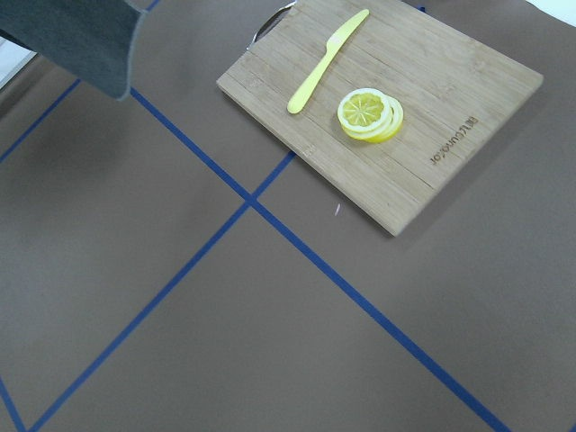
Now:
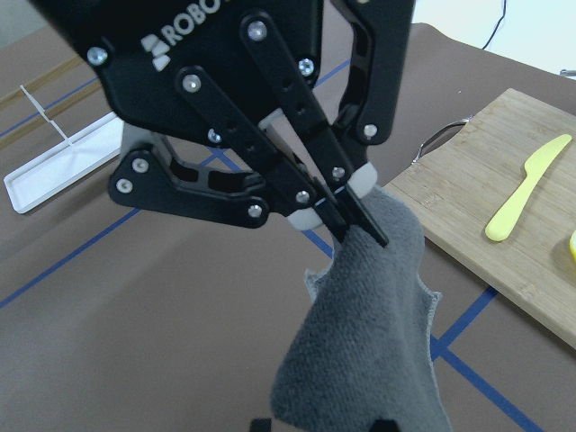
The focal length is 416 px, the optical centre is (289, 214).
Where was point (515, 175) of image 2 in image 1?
[319, 53]
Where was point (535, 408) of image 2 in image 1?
[304, 231]
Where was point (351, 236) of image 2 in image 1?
moved
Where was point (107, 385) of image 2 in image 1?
[33, 257]
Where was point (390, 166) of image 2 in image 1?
[232, 56]
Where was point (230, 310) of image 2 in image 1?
[112, 193]
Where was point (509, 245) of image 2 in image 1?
[303, 115]
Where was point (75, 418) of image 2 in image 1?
[14, 281]
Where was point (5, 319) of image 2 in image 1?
out of view
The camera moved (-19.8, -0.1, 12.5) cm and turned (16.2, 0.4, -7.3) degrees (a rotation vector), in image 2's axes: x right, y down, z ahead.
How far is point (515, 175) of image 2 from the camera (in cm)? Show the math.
Same point in image 1: (319, 53)
Lens distortion: small
Without the rotation = (319, 53) rotated by (-16.2, -0.4, 7.3) degrees = (326, 182)
Disparity in x = 326 - 515 = -189 px
Pixels from centre = 326 - 289 = 37 px
Depth = (focal length × move right - pixels from centre × move ahead) / disparity = (416 × (-19.8) - 37 × 12.5) / (-189) = (-8236.8 - 462.5) / (-189) = -8699.3 / (-189) = 46.0 cm
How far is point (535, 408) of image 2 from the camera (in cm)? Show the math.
Same point in image 1: (304, 231)
Lens distortion: small
Without the rotation = (304, 231) rotated by (-16.2, -0.4, 7.3) degrees = (292, 355)
Disparity in x = 292 - 535 = -243 px
Pixels from centre = 292 - 289 = 3 px
Depth = (focal length × move right - pixels from centre × move ahead) / disparity = (416 × (-19.8) - 3 × 12.5) / (-243) = (-8236.8 - 37.5) / (-243) = -8274.3 / (-243) = 34.1 cm
